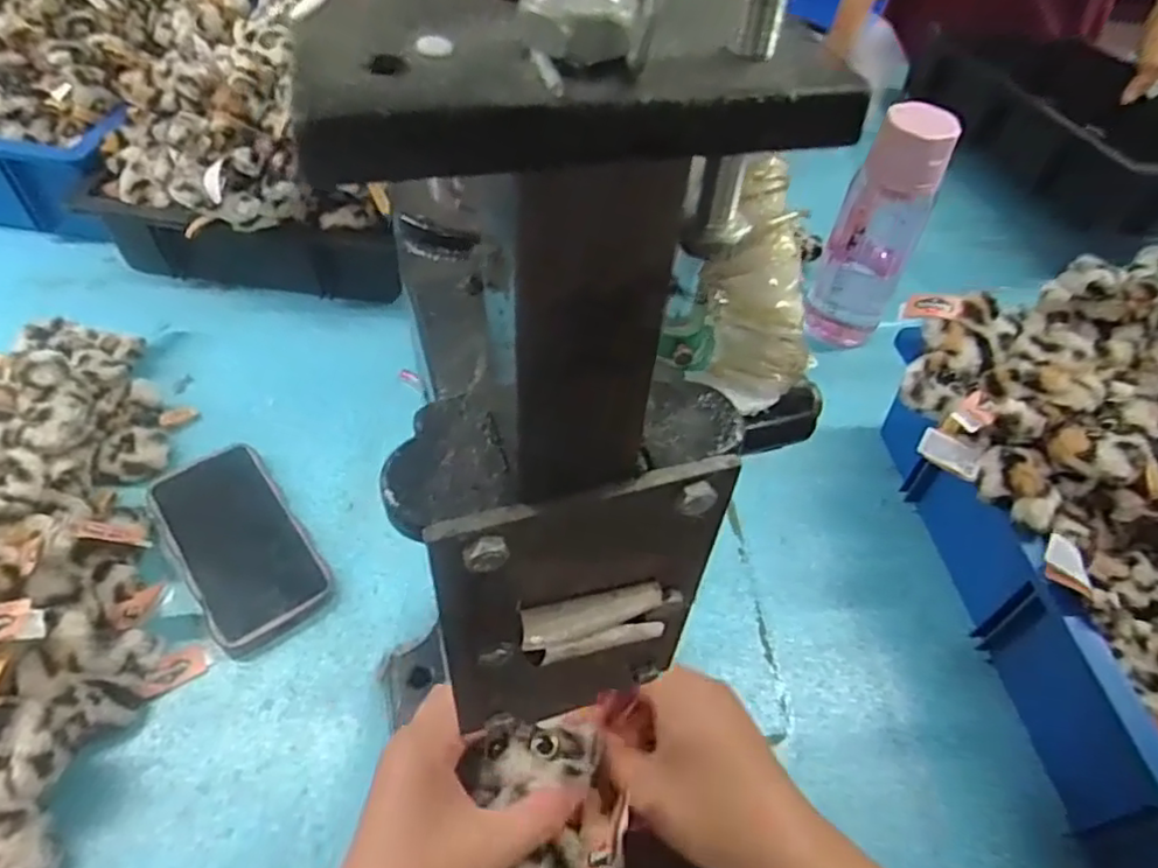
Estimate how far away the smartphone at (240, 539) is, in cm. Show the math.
Edges: (196, 462), (284, 634)
Actual size parallel to the image plane ≈ 14.5 cm
Size in pixels = √((284 - 196)² + (634 - 462)²) = 193 px
Focal length ≈ 720 px
Depth = focal length · actual size / size in pixels = 720 · 14.5 / 193 = 54.1 cm
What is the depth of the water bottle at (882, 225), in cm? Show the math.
Edges: (928, 104), (827, 347)
Actual size parallel to the image plane ≈ 25.0 cm
Size in pixels = √((928 - 827)² + (347 - 104)²) = 263 px
Depth = focal length · actual size / size in pixels = 720 · 25.0 / 263 = 68.4 cm
